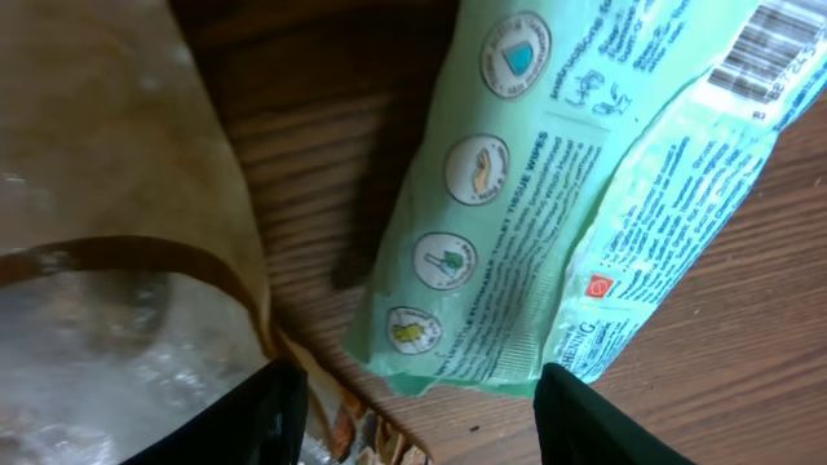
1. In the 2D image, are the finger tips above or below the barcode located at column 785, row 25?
The finger tips appear below the barcode located at column 785, row 25 in the 2D image.
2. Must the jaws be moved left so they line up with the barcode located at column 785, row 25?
nope
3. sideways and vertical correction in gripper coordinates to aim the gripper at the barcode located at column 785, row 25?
Move 2.5 in right and 2.9 in up.
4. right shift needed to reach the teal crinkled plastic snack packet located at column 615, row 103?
yep
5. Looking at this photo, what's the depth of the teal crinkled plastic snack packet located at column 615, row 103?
Around 2.9 in.
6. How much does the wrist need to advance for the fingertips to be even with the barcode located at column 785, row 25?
I'd say 0.3 in.
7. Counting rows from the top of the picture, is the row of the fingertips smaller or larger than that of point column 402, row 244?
The row number is larger for the fingertips.
